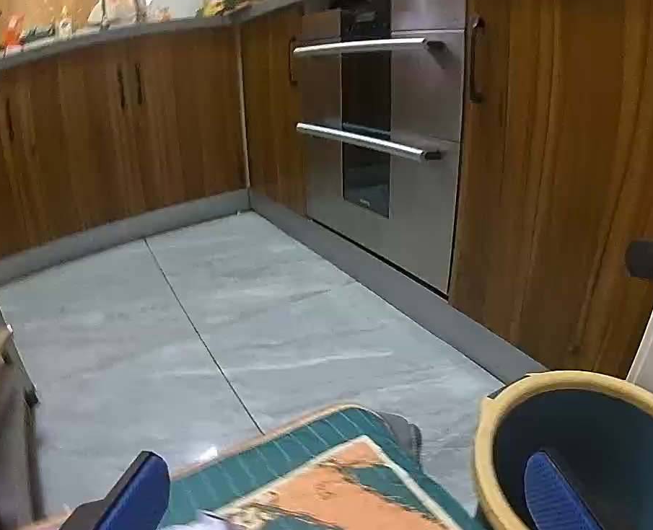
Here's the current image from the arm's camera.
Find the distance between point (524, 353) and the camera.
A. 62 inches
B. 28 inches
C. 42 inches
B
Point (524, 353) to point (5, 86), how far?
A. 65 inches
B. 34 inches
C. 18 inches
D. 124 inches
A
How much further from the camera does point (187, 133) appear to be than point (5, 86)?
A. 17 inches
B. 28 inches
A
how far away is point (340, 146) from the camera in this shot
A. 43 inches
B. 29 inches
A
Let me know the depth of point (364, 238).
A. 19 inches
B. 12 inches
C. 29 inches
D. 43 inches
D
